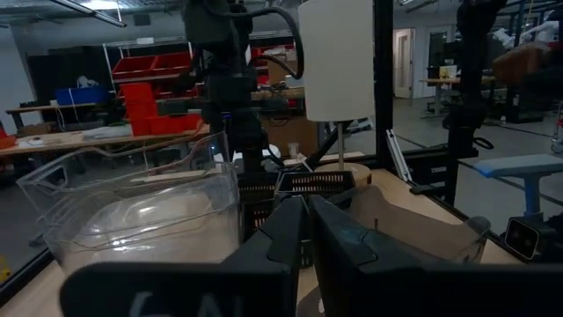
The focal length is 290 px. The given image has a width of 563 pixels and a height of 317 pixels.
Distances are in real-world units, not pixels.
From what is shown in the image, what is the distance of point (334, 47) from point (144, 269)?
63.0cm

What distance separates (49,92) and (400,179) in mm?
5285

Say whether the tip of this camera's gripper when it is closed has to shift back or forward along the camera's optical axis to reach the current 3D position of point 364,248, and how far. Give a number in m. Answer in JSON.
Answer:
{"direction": "back", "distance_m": 0.044}

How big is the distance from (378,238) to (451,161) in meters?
0.884

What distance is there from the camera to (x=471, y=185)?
8.662 ft

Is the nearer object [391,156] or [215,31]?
[215,31]

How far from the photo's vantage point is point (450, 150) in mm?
828

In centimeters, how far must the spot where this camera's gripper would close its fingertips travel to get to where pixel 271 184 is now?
47.6

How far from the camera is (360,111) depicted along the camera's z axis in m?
0.629

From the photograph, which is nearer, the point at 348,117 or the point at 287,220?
the point at 287,220

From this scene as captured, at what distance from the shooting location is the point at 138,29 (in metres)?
4.375

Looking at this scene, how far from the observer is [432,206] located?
0.575 metres

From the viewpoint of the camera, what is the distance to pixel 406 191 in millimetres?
655

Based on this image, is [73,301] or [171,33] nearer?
[73,301]

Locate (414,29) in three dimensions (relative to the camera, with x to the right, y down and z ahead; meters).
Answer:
(2.125, -2.141, 4.584)

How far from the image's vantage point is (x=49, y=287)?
1.389 feet

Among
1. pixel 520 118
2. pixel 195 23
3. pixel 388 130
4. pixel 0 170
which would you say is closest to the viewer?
pixel 195 23

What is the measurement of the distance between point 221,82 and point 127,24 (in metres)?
5.008

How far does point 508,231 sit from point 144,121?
7.529ft

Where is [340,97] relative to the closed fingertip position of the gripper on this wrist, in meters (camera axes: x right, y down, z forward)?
(0.114, -0.159, 0.510)

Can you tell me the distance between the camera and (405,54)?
4.677m

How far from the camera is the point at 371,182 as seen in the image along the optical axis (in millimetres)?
722

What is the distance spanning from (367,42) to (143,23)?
482.5 centimetres

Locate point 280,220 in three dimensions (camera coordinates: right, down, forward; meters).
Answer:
(-0.001, 0.017, 0.081)

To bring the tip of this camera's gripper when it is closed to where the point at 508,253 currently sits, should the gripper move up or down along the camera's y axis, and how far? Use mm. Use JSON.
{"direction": "down", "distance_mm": 114}

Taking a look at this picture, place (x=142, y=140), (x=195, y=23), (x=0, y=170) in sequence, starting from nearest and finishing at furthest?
(x=195, y=23) → (x=142, y=140) → (x=0, y=170)

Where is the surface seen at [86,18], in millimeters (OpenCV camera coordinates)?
(-2999, -2167, 4283)
